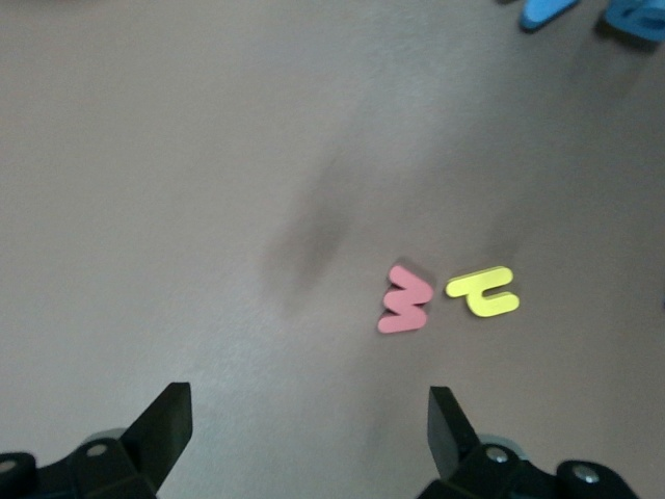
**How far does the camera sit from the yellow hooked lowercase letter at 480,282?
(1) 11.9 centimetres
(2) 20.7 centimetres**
2

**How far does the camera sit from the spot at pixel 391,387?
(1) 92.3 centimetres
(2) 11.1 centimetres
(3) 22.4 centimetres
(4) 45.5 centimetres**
3

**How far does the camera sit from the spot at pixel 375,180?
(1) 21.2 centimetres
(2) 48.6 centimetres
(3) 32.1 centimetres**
1

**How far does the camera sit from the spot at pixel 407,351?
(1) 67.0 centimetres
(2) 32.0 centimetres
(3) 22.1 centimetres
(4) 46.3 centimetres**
3

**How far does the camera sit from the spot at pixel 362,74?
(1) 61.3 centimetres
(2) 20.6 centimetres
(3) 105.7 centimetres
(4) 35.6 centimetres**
2

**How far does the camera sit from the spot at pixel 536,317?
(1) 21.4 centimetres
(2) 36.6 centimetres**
1

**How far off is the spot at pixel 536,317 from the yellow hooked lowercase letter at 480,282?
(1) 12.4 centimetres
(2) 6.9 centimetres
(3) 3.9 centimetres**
3

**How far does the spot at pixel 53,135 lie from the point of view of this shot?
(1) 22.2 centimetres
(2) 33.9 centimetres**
1

